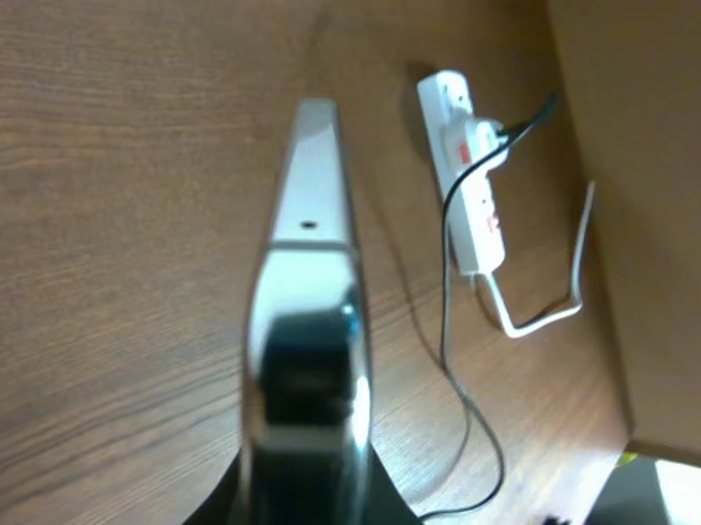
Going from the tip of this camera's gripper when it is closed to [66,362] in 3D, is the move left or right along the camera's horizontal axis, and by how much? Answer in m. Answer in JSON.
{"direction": "left", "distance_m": 0.139}

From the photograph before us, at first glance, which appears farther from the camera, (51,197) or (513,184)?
(513,184)

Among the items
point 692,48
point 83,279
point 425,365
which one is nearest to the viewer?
point 83,279

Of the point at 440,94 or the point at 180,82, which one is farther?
the point at 440,94

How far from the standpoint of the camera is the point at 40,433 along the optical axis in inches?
8.75

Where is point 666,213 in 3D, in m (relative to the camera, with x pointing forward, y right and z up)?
(0.708, 0.453, 0.070)

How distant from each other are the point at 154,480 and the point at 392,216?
281 millimetres

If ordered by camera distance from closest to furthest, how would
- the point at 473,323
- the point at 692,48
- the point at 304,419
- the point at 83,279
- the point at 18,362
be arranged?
1. the point at 304,419
2. the point at 18,362
3. the point at 83,279
4. the point at 473,323
5. the point at 692,48

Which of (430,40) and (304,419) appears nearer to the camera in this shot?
(304,419)

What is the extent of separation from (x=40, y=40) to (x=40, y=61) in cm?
1.3

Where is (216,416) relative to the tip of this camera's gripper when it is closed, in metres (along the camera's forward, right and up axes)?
(0.195, -0.076, -0.062)

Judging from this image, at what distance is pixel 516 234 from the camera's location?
0.596 metres

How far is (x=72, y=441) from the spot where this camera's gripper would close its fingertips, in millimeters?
200

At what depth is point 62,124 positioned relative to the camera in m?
0.246

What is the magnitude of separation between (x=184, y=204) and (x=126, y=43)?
10.3 centimetres

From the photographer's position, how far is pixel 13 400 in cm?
21.6

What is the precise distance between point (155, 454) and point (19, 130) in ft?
0.620

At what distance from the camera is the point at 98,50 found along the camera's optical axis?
265 mm

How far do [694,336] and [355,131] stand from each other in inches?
24.85

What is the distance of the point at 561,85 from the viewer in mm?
756

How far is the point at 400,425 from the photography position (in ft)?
1.337

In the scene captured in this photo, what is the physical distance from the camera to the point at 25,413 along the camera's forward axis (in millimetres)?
219

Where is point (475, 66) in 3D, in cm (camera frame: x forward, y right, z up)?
(57.5, 14.8, 23.4)

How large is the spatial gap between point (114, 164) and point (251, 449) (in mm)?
253

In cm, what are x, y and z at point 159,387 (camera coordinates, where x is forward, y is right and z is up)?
(26.6, -11.0, -7.2)

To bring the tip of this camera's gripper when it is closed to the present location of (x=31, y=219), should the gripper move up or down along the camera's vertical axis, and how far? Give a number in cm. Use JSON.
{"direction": "up", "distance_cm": 5.6}

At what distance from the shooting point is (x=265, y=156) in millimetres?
340
